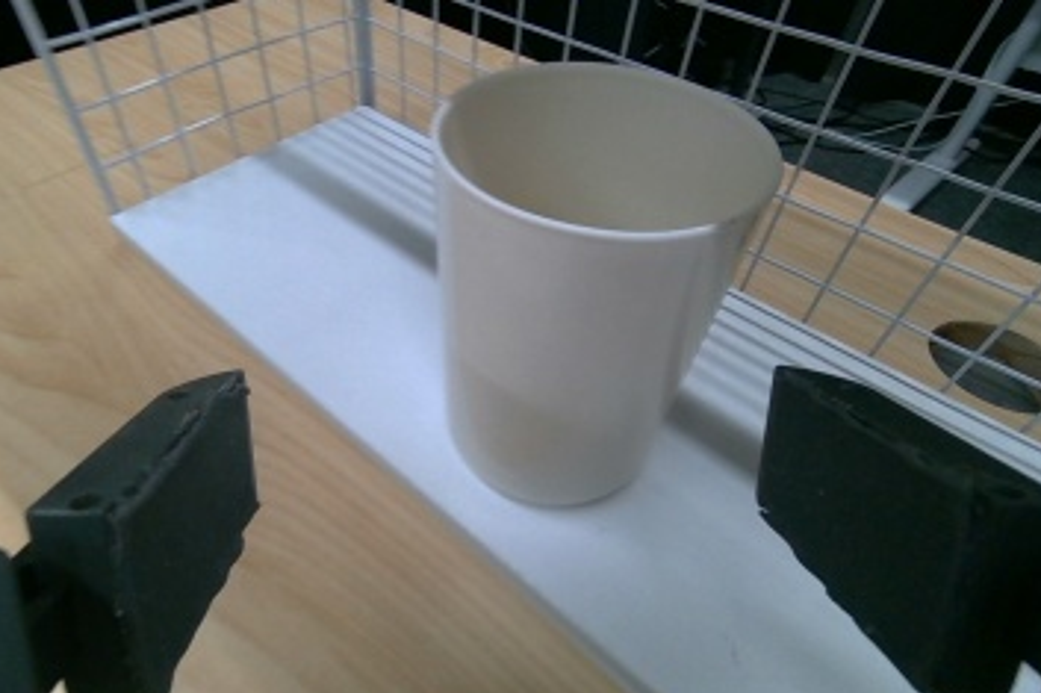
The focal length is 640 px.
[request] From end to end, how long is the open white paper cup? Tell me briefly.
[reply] around 11.5 cm
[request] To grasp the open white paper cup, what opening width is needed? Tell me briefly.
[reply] About 6.5 cm, judging by the image.
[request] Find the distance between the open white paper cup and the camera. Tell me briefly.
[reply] It's about 12.4 cm away.
